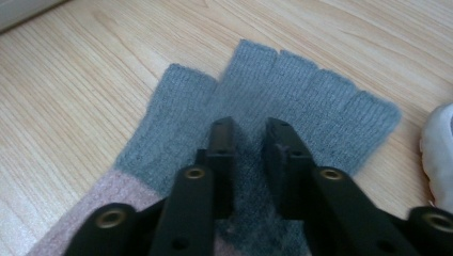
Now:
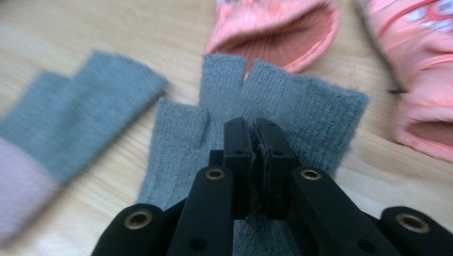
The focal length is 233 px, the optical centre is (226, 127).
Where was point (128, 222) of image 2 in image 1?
on the gripper
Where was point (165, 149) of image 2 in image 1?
moved
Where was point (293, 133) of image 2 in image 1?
moved
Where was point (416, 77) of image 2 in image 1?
out of view
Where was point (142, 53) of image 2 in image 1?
out of view
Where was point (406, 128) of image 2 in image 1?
out of view
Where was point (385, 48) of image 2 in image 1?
out of view
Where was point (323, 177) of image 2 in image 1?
on the gripper
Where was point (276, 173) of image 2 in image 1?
on the gripper
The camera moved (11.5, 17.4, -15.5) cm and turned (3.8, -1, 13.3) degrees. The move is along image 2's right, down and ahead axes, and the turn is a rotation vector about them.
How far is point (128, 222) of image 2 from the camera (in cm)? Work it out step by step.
In image 1: it moves with the camera, so can't triangulate
Depth ≈ 5.4 cm
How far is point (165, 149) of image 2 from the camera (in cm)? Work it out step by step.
In image 1: it moved, so can't triangulate
Depth ≈ 12.8 cm
